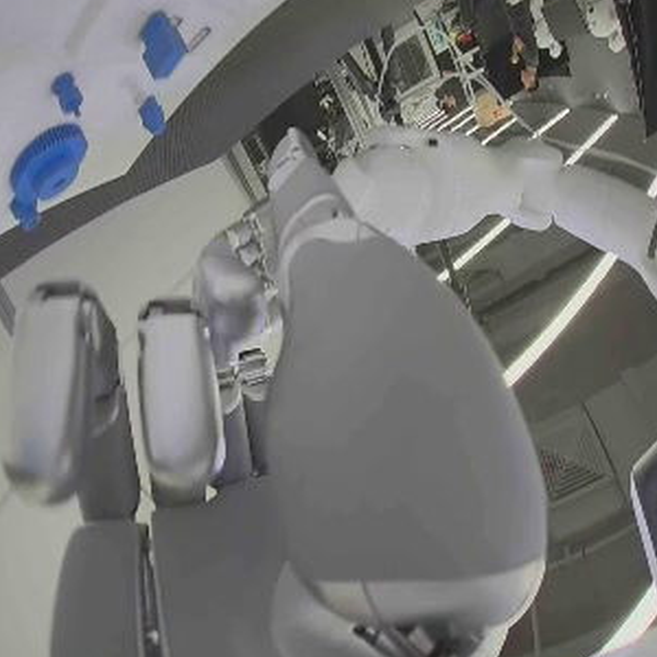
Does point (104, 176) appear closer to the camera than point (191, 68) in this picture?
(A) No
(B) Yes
(A)
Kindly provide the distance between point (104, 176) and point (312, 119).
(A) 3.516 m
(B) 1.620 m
(B)
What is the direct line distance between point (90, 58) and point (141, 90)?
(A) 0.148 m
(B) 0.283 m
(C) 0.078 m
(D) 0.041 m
(C)
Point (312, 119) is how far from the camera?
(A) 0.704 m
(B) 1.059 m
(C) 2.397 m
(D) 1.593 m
(D)
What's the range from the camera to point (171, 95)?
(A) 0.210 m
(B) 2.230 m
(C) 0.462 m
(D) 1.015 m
(A)
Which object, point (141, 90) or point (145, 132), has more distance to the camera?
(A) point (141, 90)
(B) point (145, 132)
(B)
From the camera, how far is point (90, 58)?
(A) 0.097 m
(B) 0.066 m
(A)
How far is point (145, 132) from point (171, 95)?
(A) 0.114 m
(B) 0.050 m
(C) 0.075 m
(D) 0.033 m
(B)
